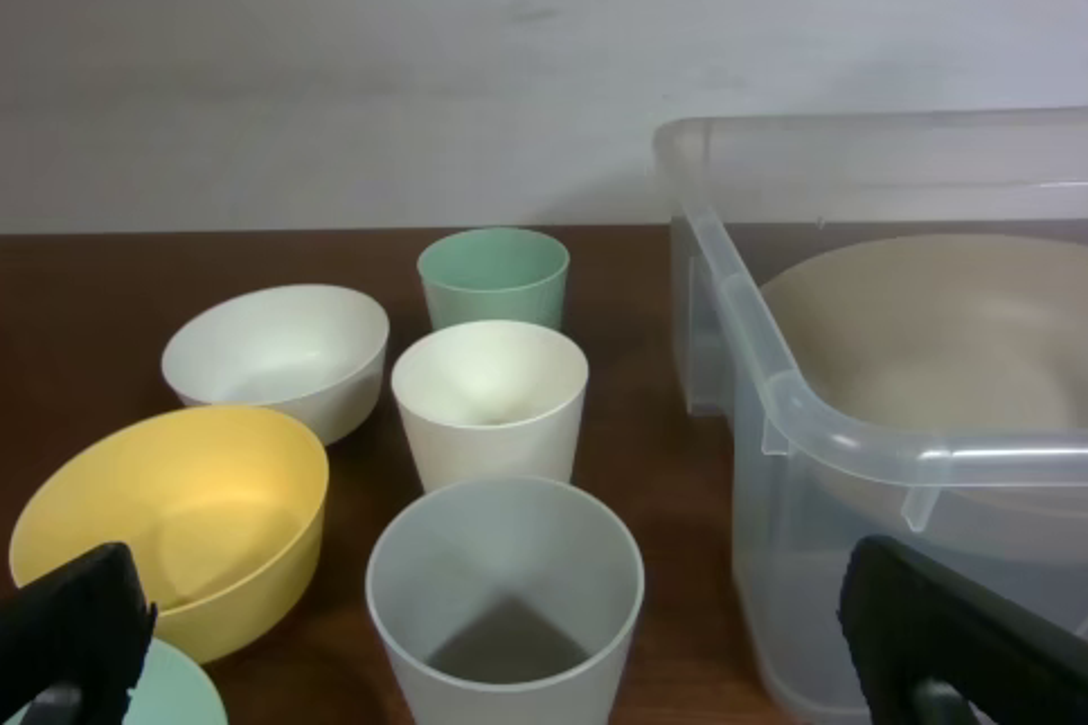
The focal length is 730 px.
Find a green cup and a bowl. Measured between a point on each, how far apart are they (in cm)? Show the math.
Green cup: at (492, 271), depth ≈ 41.0 cm
Bowl: at (197, 487), depth ≈ 34.2 cm
Offset in the image plane ≈ 17.4 cm
Depth offset = 41.0 - 34.2 = 6.8 cm
Total distance = sqrt(offset in the image plane^2 + depth offset^2) = sqrt(17.4^2 + 6.8^2) = 18.7 cm
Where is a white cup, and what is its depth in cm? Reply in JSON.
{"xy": [487, 379], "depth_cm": 33.1}
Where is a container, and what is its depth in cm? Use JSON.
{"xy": [794, 188], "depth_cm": 40.0}
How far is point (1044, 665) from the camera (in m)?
0.063
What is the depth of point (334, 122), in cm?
60.4
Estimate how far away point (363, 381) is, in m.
0.374
